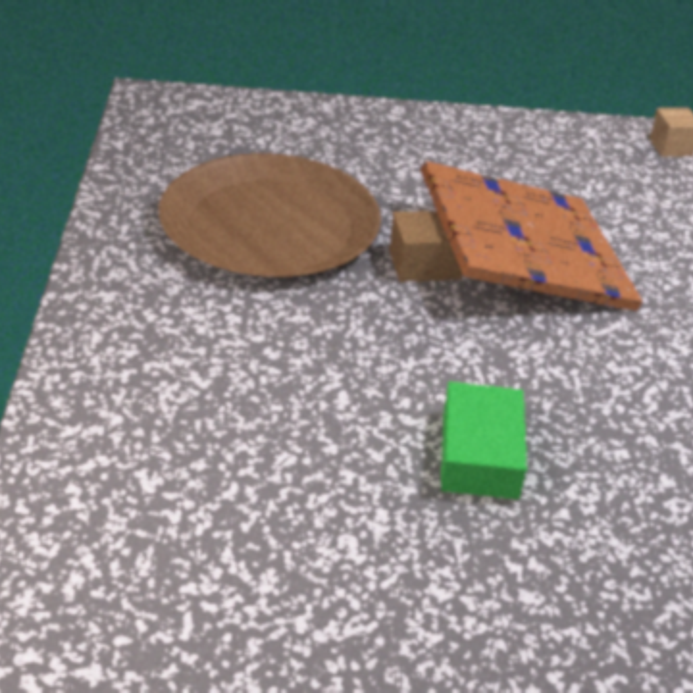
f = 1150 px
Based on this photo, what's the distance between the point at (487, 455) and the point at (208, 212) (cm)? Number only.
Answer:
36.8
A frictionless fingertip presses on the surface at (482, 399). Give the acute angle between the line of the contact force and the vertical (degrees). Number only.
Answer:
0
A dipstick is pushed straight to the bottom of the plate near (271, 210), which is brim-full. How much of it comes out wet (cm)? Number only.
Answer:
1.3
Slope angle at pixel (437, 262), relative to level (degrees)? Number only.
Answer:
90
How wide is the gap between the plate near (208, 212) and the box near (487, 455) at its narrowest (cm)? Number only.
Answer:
16.5
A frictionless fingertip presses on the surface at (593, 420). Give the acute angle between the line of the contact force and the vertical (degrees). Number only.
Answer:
0
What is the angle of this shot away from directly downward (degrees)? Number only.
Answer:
50
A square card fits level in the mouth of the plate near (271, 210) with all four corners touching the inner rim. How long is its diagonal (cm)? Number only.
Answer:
18.0
